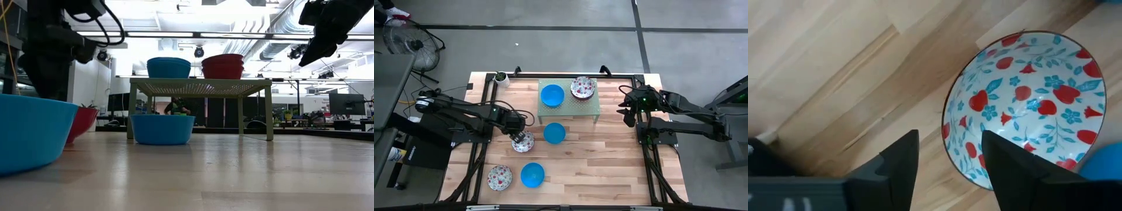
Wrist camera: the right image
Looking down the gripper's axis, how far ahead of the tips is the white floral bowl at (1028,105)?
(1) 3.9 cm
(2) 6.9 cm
2

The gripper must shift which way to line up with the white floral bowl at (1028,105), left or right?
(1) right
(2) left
1

